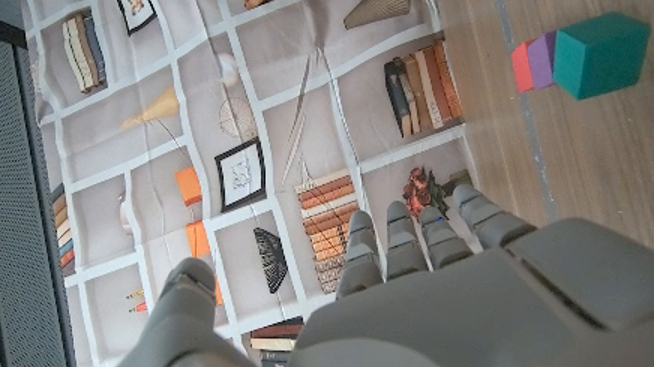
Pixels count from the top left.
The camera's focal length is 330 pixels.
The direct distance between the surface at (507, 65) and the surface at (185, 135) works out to 22.2 inches.
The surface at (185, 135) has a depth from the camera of 25.9 inches.
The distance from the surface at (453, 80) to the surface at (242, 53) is 15.0 inches.
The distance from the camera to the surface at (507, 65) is 11.7 inches.
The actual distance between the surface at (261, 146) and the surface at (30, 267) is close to 48.3 inches.
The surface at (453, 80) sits 21.3 inches from the camera.
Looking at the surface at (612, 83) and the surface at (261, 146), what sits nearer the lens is the surface at (612, 83).
